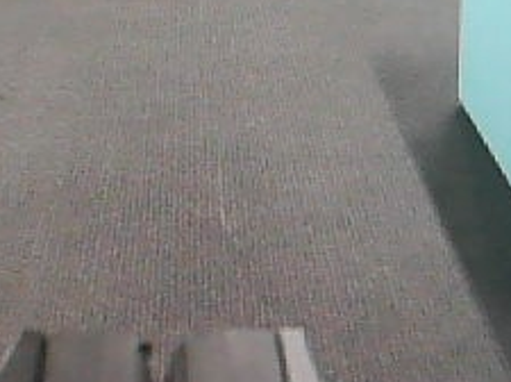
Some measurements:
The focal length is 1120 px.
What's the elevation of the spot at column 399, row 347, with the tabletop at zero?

about 0.0 centimetres

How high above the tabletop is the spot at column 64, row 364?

about 15.9 centimetres

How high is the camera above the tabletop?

about 21.9 centimetres

